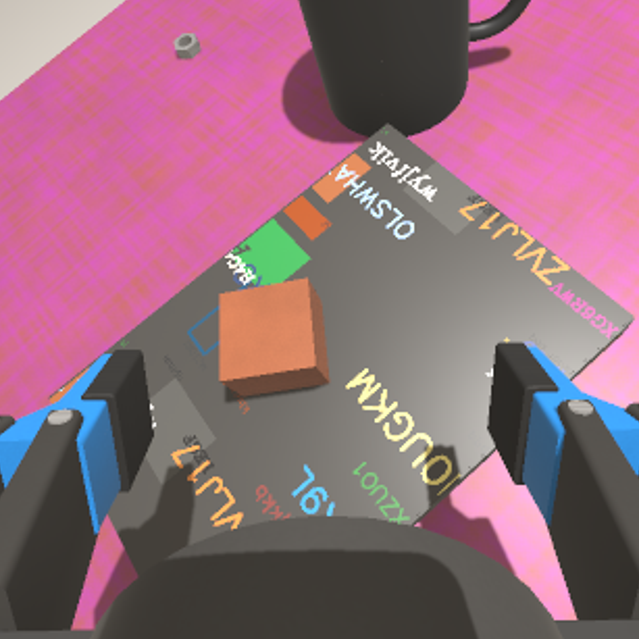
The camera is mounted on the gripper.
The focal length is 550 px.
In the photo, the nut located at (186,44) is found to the left of the gripper.
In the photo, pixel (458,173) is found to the right of the gripper.
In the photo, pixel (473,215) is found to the right of the gripper.
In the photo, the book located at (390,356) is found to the right of the gripper.
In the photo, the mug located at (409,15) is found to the right of the gripper.
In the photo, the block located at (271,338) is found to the left of the gripper.
